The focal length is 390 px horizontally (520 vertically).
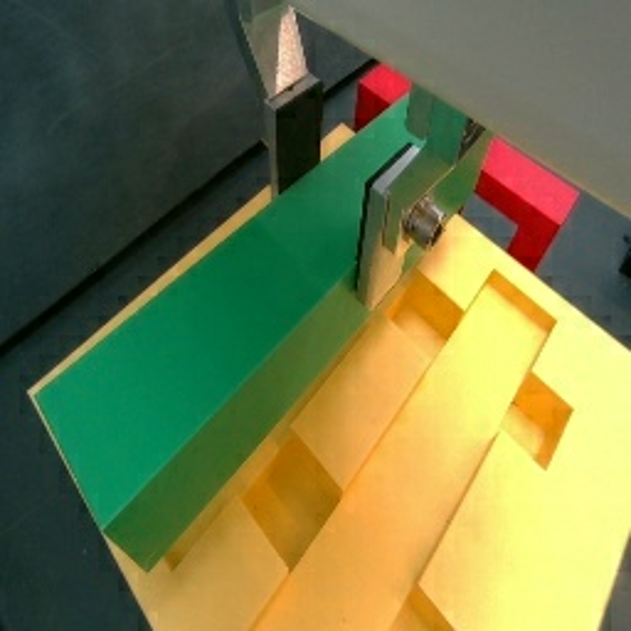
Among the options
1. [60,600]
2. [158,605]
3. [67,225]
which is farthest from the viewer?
[67,225]

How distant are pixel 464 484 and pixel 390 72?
22.5 cm

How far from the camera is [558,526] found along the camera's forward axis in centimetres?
16.4

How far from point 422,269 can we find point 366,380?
66mm

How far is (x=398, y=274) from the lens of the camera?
0.137 m

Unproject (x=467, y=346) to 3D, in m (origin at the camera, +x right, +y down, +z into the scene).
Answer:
(0.088, 0.012, 0.212)

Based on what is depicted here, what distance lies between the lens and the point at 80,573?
0.197 metres

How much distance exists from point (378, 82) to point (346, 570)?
24.4 cm

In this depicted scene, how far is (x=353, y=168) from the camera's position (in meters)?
0.149

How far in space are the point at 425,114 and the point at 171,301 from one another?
0.085 meters

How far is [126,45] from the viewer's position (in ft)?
0.906

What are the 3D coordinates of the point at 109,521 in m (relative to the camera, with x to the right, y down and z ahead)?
(-0.045, 0.034, 0.086)

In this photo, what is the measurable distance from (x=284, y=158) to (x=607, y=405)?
0.593 feet

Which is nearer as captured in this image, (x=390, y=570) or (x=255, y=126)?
(x=390, y=570)

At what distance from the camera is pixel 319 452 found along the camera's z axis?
175mm

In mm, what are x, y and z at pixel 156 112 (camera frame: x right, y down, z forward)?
(-115, -117, 291)

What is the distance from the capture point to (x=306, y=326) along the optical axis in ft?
0.389

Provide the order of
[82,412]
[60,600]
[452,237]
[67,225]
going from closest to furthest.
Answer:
[82,412] < [60,600] < [452,237] < [67,225]

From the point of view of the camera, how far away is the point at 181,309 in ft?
0.373

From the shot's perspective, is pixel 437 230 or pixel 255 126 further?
pixel 255 126

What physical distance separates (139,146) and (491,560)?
0.294m

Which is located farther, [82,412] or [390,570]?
[390,570]

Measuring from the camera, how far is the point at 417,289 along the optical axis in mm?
229
